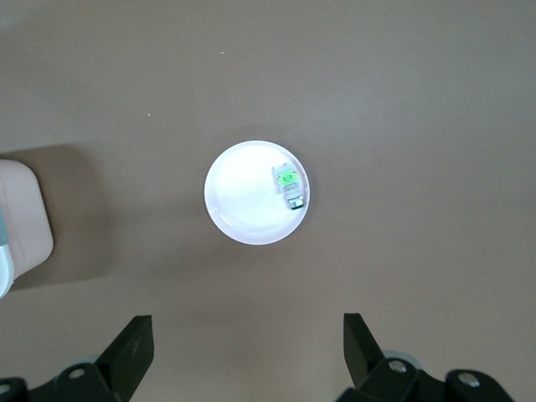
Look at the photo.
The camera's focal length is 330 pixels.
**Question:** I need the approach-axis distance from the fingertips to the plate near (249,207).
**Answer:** roughly 42.7 centimetres

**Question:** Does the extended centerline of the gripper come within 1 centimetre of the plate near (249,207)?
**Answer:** no

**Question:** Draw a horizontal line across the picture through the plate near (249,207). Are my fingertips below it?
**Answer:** yes

